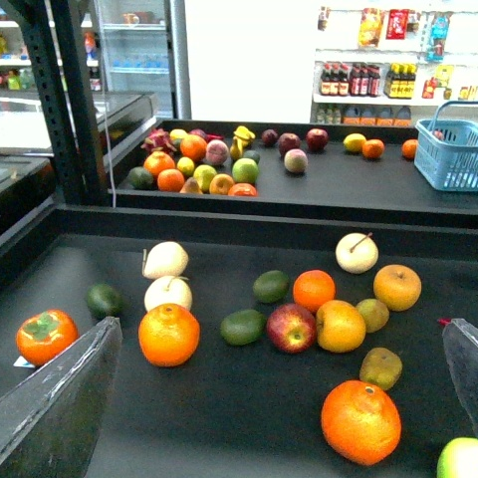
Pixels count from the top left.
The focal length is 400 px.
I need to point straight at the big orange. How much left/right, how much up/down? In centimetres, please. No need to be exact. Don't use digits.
right by thirteen centimetres, down by thirty-six centimetres
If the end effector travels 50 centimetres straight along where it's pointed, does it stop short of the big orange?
no
